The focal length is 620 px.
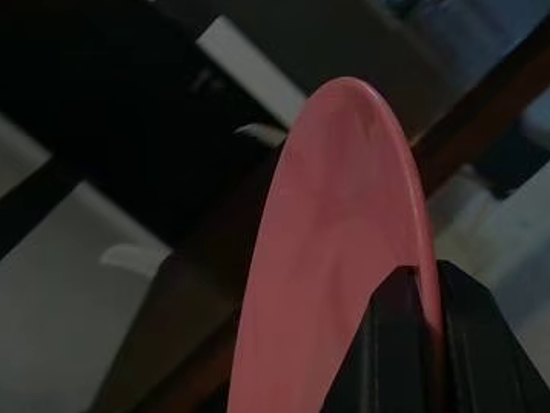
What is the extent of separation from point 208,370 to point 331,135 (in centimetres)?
68.6

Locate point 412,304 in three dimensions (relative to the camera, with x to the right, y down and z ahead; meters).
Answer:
(0.019, 0.014, 0.086)

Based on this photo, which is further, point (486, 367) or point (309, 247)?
point (309, 247)

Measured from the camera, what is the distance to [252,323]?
0.225 metres

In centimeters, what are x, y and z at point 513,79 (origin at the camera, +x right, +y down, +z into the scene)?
(25.5, -13.7, 64.1)

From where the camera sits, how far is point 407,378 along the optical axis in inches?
2.90

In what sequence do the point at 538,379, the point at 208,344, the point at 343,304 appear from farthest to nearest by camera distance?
the point at 208,344 → the point at 343,304 → the point at 538,379

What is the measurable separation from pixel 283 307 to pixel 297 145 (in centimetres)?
5.6

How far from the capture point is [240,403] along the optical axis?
221 millimetres

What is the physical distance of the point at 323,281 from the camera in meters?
0.198

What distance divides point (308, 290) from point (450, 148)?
0.508 metres

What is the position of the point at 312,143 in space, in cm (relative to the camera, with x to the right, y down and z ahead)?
(1.2, -2.0, 19.2)

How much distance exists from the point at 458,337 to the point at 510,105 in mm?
634

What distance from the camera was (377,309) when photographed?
8.7 centimetres

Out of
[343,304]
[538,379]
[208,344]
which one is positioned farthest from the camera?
[208,344]

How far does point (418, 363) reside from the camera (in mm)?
75

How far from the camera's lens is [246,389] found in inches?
8.64

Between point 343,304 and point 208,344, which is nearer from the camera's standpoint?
point 343,304

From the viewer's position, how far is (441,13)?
1.012 metres

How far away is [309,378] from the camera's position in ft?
0.652

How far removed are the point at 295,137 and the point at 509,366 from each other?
13.3 cm

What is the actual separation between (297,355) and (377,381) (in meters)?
0.134
